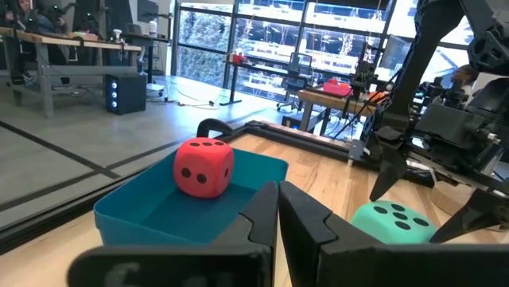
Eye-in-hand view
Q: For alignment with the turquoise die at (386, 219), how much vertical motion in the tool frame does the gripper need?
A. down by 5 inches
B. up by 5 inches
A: A.
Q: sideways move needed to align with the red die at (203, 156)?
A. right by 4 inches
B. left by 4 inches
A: B.
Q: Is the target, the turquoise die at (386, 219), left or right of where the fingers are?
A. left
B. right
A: B.
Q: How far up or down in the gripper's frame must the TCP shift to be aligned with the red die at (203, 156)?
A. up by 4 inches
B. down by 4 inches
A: B.
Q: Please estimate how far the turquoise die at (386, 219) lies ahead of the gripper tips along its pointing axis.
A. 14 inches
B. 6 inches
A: B.
